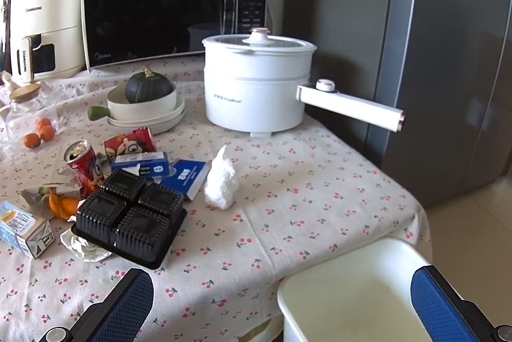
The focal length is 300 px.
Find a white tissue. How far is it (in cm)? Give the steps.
Pixel: (222, 182)
Opposite edges: (214, 206), (230, 159)
Size in the image = sqrt((230 - 214)^2 + (206 - 159)^2) = 50 px
Physical size: about 6.4 cm
Depth = focal length * physical size / size in the image = 300 * 6.4 / 50 = 38.4 cm
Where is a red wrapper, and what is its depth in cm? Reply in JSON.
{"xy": [138, 142], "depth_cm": 45.6}
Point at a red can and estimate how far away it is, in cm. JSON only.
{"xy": [81, 157], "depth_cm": 35.1}
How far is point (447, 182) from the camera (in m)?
0.862
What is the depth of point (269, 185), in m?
0.454
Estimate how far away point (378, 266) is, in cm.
46.3
